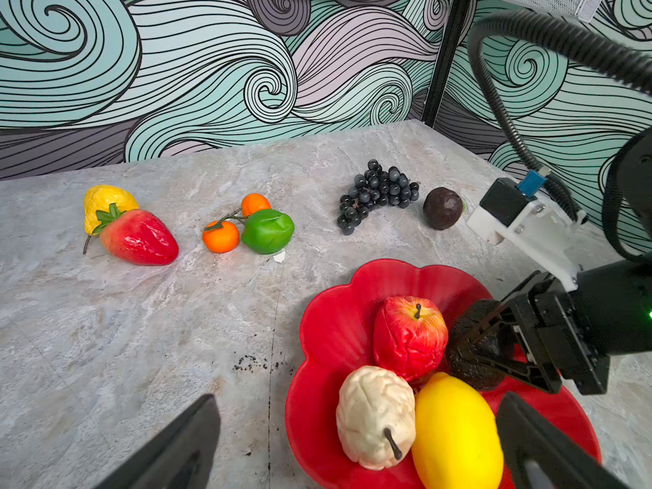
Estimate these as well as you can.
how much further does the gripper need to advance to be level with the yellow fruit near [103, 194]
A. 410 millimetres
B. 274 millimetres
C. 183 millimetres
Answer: B
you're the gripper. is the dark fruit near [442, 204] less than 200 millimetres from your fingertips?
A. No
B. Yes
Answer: A
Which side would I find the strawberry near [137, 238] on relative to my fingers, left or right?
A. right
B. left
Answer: B
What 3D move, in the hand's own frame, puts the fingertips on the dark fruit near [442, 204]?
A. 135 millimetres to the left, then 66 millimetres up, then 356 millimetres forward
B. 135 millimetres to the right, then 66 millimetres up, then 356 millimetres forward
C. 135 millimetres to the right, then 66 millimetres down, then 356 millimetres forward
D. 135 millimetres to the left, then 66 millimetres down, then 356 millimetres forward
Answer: C
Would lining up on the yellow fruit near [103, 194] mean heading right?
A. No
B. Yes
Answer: A
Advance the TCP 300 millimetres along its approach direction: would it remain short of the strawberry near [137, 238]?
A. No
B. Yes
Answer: A
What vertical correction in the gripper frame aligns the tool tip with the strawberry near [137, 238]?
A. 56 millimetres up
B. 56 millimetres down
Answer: B
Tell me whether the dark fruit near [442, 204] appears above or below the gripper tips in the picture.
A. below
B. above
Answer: B
